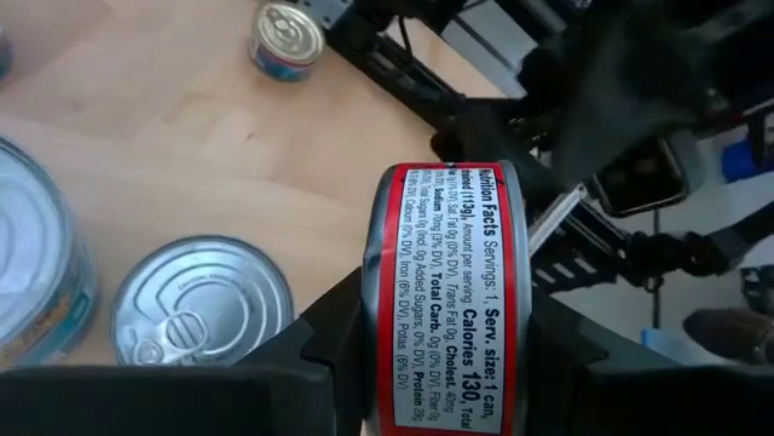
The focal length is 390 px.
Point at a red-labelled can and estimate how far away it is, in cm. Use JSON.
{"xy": [448, 282], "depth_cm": 7.9}
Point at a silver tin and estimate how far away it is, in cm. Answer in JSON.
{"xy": [206, 302], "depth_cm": 16.8}
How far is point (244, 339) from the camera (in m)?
0.172
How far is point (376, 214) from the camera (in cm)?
9.1
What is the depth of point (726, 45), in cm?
15.1
